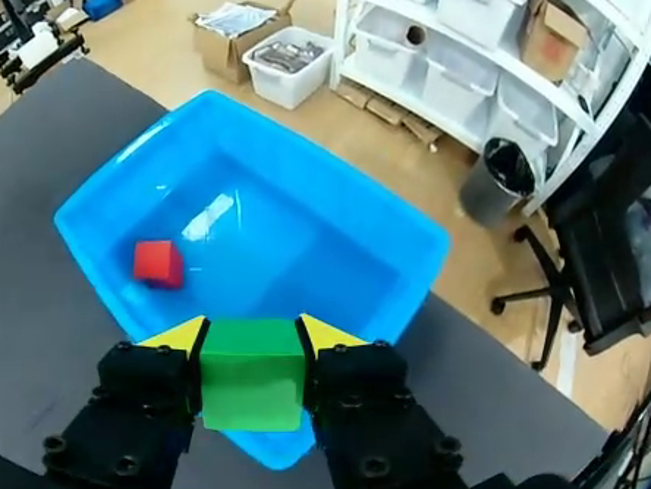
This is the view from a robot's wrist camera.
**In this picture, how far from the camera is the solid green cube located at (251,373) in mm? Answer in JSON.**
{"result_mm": 89}

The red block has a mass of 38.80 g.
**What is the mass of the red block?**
38.80 g

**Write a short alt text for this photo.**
A robot gripper works with colored blocks over a blue plastic tub on a dark table.

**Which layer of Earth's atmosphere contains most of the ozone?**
The stratosphere

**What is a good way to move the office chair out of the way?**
Roll it on its casters

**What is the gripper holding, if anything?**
The gripper is holding a green block between its fingers.

